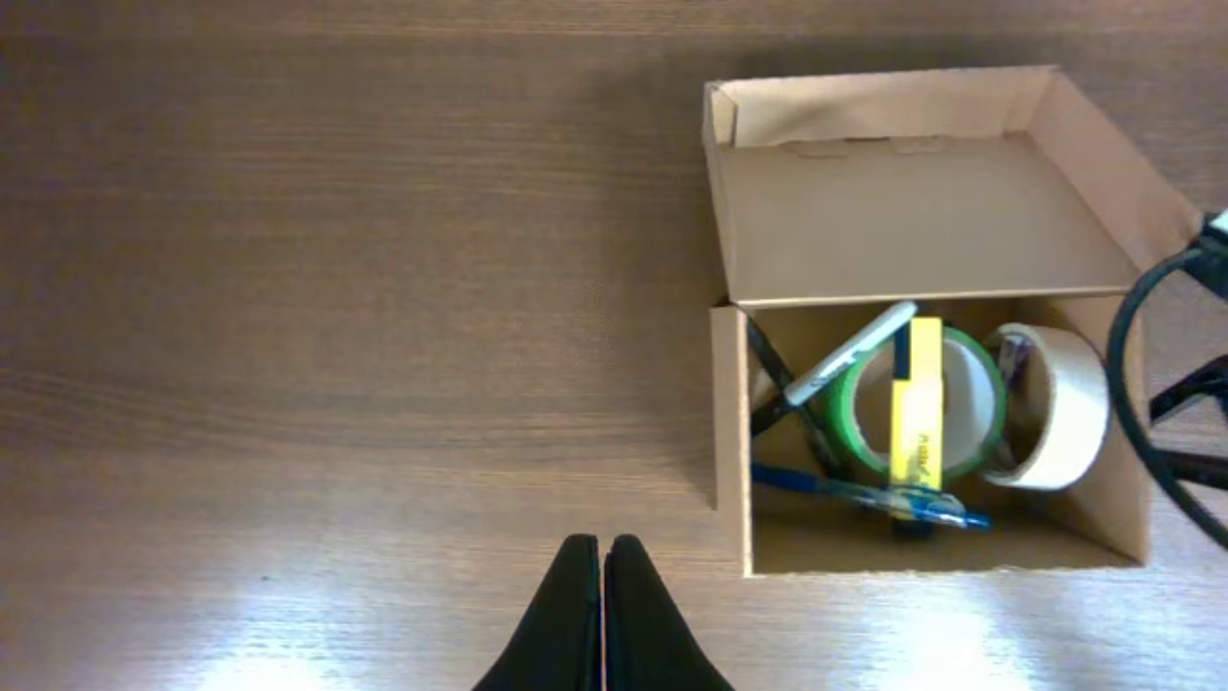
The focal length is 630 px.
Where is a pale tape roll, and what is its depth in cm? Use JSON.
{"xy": [1050, 365], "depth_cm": 30.8}
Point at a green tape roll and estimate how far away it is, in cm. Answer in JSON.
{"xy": [858, 390], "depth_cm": 35.0}
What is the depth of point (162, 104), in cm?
40.7
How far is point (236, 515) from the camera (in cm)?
41.8
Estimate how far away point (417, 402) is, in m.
0.41
